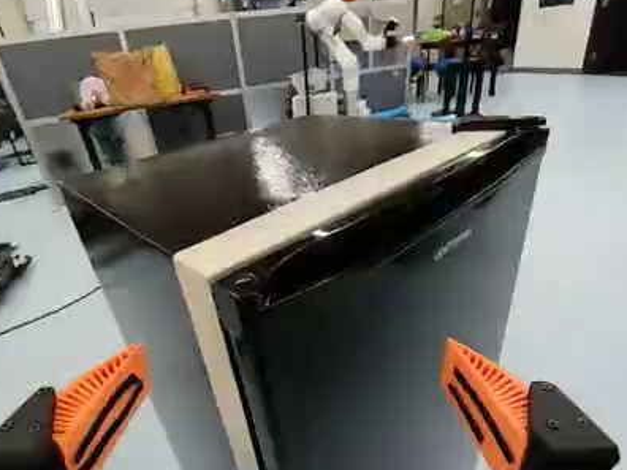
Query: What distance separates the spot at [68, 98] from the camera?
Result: 269.7 centimeters.
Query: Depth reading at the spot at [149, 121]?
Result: 301.0 centimeters.
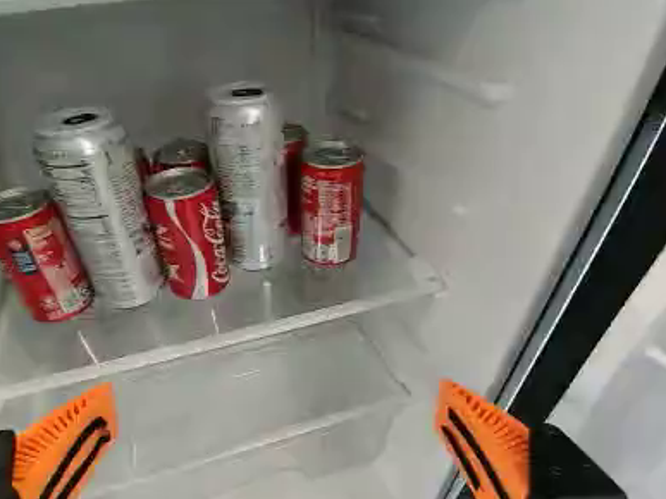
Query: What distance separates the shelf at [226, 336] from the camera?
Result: 32.2 centimeters.
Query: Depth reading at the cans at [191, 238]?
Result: 32.1 centimeters.
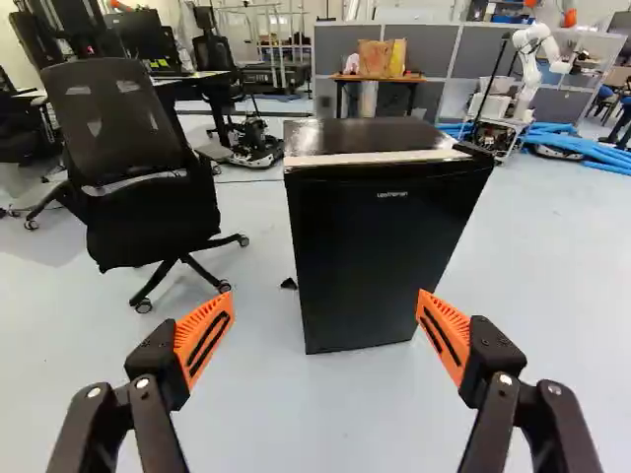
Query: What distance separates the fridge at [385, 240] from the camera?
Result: 60.3 centimeters.
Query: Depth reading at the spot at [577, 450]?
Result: 7.6 centimeters.
